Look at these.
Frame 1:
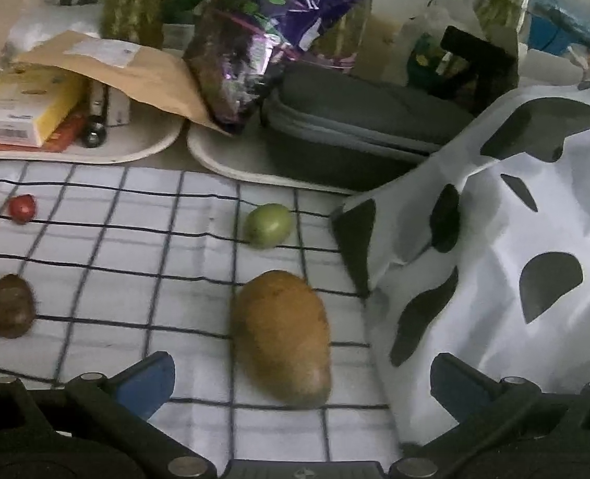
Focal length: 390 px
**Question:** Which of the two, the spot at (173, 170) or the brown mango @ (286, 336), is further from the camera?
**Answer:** spot at (173, 170)

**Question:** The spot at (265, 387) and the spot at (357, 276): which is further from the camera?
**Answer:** spot at (357, 276)

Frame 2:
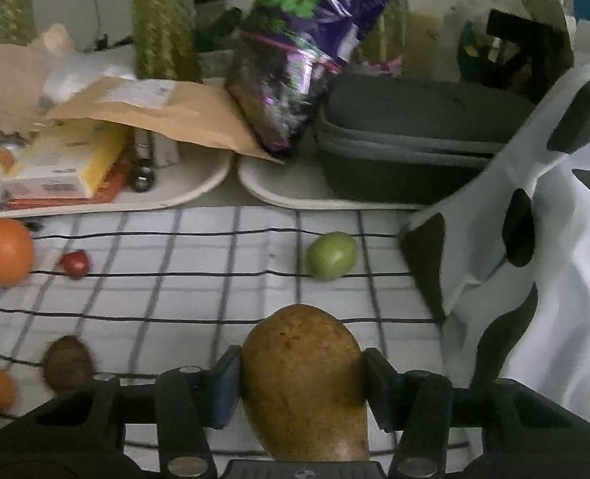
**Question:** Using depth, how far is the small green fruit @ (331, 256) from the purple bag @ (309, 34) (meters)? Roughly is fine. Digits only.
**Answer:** 0.18

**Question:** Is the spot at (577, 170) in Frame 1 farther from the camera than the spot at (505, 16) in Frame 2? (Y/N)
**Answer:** N

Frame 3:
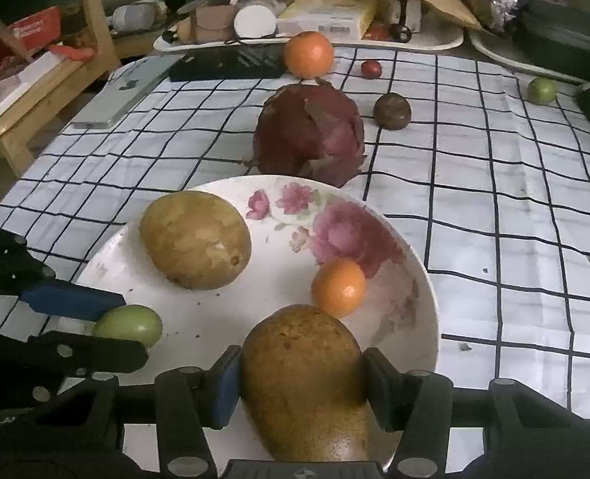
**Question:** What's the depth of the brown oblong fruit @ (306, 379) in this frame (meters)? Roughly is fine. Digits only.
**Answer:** 0.12

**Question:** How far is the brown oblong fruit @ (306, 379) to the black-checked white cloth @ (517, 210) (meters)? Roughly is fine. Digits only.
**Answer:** 0.20

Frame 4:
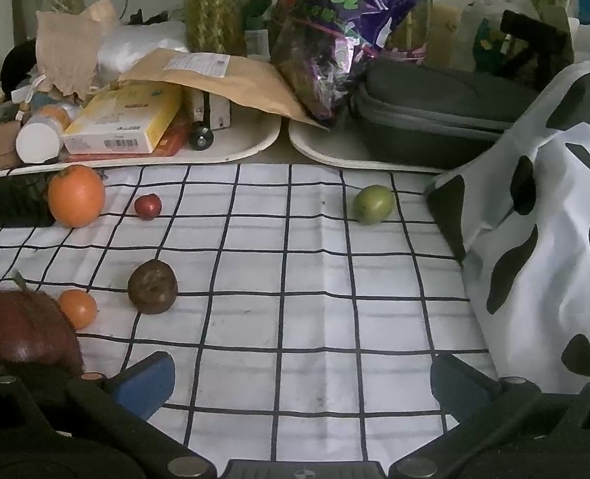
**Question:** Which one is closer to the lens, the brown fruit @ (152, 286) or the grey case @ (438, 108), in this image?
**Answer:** brown fruit

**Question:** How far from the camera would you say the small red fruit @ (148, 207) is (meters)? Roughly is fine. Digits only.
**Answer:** 0.30

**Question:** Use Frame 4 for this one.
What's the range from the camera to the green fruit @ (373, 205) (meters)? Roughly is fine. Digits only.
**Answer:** 0.29

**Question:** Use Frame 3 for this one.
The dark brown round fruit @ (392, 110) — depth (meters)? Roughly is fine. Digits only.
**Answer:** 0.30

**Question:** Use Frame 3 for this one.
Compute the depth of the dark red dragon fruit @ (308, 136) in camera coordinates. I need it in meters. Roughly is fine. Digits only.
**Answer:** 0.22

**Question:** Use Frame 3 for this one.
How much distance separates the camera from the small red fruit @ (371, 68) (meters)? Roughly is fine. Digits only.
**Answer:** 0.36

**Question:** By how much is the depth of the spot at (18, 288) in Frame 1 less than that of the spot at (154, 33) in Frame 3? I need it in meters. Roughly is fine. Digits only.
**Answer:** 0.65

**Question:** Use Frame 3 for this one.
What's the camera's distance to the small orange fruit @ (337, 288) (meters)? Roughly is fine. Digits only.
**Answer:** 0.19

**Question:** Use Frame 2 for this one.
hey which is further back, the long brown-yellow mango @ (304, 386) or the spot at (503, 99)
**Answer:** spot at (503, 99)

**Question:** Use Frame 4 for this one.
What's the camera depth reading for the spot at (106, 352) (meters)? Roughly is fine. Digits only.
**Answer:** 0.21

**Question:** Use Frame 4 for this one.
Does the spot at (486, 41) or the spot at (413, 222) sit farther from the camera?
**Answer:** spot at (486, 41)

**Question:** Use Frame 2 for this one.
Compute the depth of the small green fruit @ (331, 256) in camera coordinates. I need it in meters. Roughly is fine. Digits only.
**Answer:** 0.23

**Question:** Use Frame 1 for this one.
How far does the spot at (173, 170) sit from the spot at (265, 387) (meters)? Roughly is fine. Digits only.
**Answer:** 0.19

